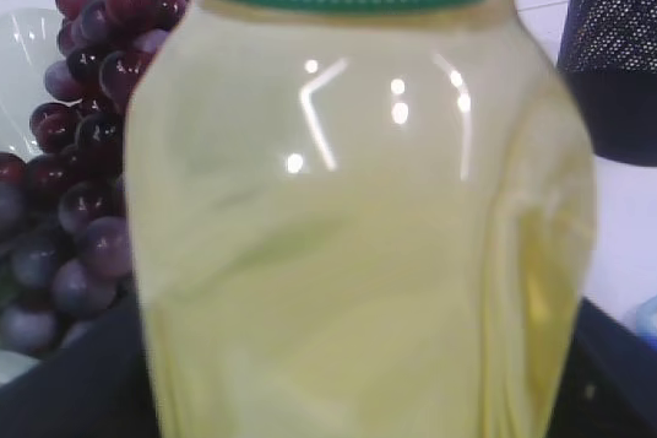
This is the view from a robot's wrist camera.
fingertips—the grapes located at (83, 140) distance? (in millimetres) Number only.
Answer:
124
